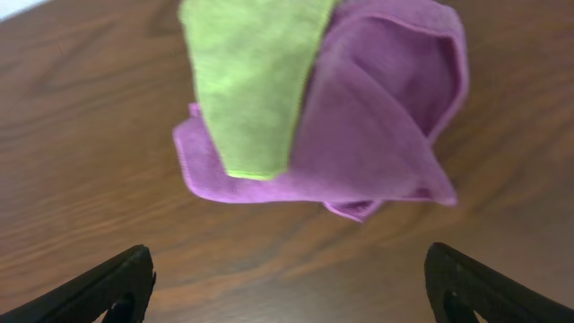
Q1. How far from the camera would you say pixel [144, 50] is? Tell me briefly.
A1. Pixel [144, 50] lies at roughly 11.1 in from the camera.

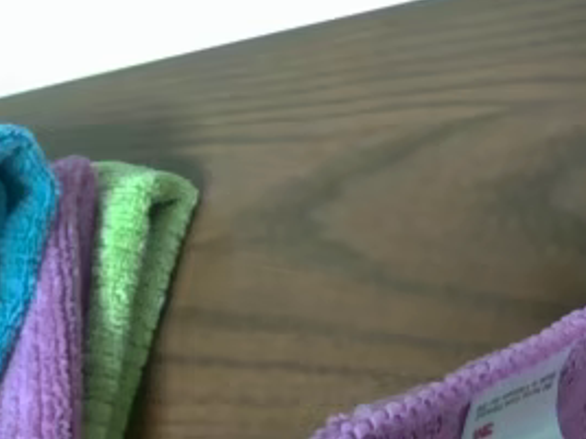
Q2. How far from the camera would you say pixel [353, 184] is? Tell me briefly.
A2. Pixel [353, 184] lies at roughly 10.2 in from the camera.

